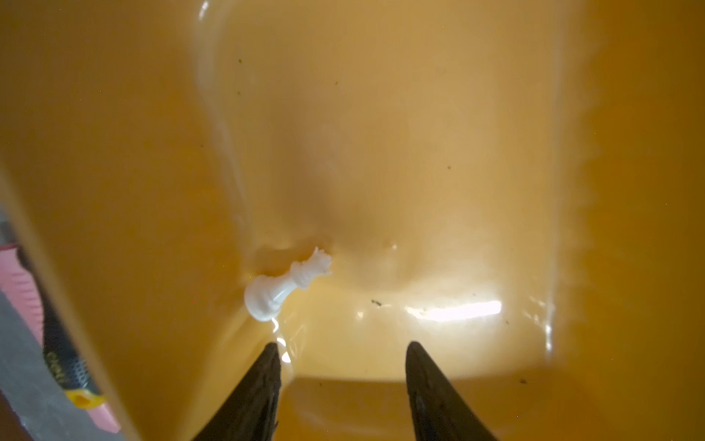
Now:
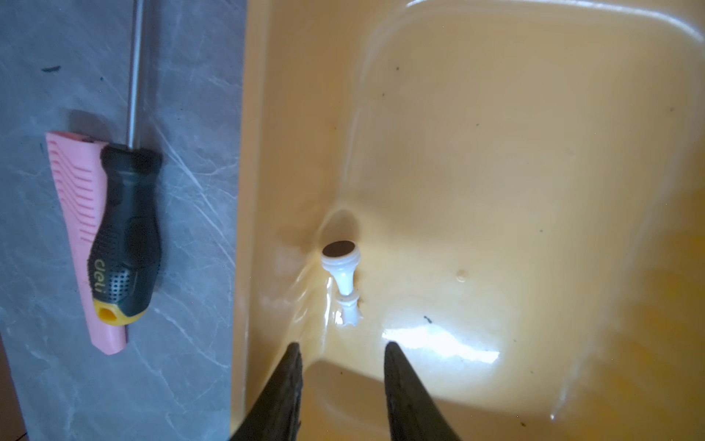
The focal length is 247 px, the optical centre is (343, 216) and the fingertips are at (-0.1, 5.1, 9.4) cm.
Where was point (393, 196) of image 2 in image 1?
[293, 193]
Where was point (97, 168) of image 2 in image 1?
[23, 269]
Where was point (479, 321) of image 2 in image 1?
[428, 286]
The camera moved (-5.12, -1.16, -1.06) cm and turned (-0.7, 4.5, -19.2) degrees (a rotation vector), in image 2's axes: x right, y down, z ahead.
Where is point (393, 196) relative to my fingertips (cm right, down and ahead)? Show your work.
Same point in image 1: (293, 193)
Lens distortion: small
With the camera's turn undone = (293, 193) rotated by (0.7, -4.5, 19.2) degrees = (284, 171)
Shift in x = 284 − 393 = -109 px
Pixels from centre = 284 − 343 = -59 px
Depth = (focal length × move right − pixels from centre × move ahead) ÷ shift = (247 × (-5.12) − (-59) × (-1.06)) ÷ (-109) = (-1264.64 − 62.54) ÷ (-109) = -1327.18 ÷ (-109) = 12.2 cm
Right of the camera = (x − centre x) × depth ÷ focal length = (393 − 343) × 12.2 ÷ 247 = 2.5 cm
Down from the camera = (y − centre y) × depth ÷ focal length = (196 − 216) × 12.2 ÷ 247 = -1.0 cm
Offset = (right, down, depth) − fingertips = (2.5, -1.0, 12.2) − (-0.1, 5.1, 9.4) = (2.6, -6.1, 2.8) cm
If I closed now, would that point be between the fingertips? no
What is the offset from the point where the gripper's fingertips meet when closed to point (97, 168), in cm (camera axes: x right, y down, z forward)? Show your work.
Same point in image 1: (23, 269)
Lens distortion: small
With the camera's turn undone = (23, 269) rotated by (0.7, -4.5, 19.2) degrees = (-34, 148)
Shift in x = -34 − 97 = -131 px
Pixels from centre = -34 − 343 = -377 px
Depth = (focal length × move right − pixels from centre × move ahead) ÷ shift = (247 × (-5.12) − (-377) × (-1.06)) ÷ (-131) = (-1264.64 − 399.62) ÷ (-131) = -1664.26 ÷ (-131) = 12.7 cm
Right of the camera ≈ -12.7 cm
Down from the camera ≈ -2.3 cm
Offset = (right, down, depth) − fingertips = (-12.7, -2.3, 12.7) − (-0.1, 5.1, 9.4) = (-12.6, -7.4, 3.3) cm
If I closed now, would that point be between the fingertips? no
